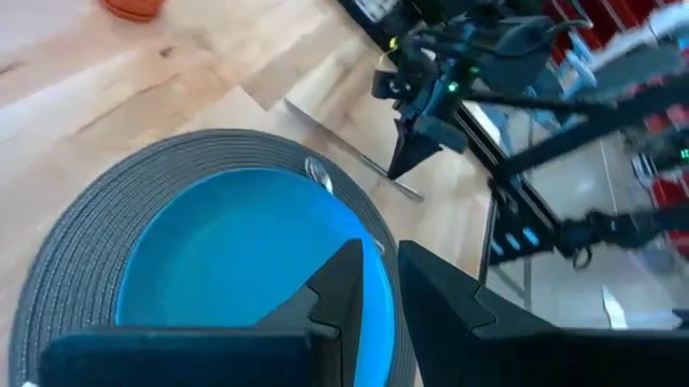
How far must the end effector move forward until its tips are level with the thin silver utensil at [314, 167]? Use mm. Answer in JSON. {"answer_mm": 323}
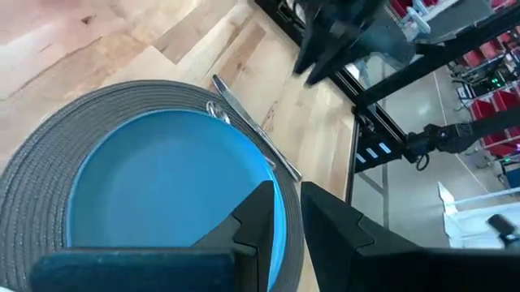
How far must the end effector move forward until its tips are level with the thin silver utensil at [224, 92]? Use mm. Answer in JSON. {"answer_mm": 353}
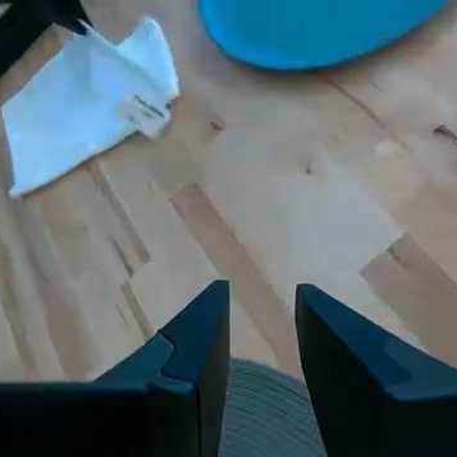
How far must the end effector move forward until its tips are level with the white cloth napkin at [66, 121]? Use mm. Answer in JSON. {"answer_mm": 391}
